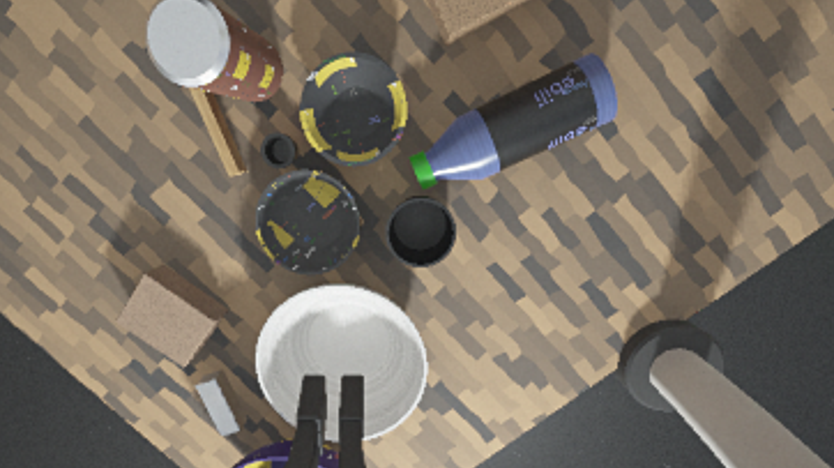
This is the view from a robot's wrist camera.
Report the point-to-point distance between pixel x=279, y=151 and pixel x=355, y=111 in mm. 78
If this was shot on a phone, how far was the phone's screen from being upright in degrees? 79
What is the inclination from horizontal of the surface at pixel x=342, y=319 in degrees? 1
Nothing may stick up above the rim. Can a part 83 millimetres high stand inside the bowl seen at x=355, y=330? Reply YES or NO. NO
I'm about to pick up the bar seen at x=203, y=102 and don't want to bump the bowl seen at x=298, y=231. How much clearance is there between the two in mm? 28
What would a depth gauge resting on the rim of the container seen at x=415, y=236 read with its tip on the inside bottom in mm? 44
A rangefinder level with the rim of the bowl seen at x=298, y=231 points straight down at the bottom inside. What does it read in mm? 27
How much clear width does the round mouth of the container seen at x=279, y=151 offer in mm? 23
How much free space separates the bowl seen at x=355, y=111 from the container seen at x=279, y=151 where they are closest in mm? 21
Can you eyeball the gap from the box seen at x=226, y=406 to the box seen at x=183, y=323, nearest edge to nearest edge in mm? 26
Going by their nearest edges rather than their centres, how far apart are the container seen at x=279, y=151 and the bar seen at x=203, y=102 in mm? 25
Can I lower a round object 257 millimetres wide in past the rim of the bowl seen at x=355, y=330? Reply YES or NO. NO
